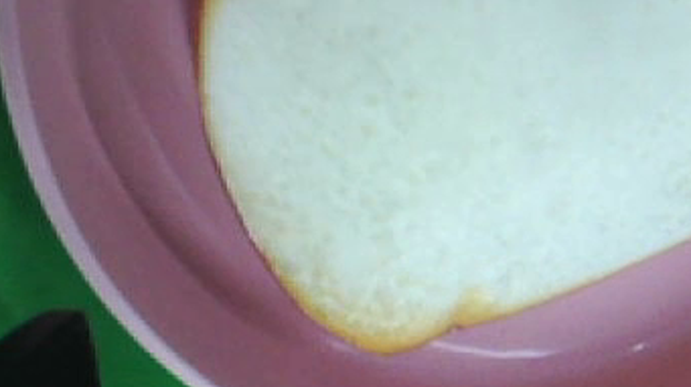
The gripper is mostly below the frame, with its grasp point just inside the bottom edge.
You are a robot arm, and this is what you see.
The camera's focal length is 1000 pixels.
lateral delta fingertips to the bread slice
Use mm. Use a full sentence.
Answer:
In the left-right direction, the bread slice is displaced from the claw by 22 mm right.
Is the bread slice still farther away than 38 mm along the line the tool tip is pointing?
Answer:
Yes.
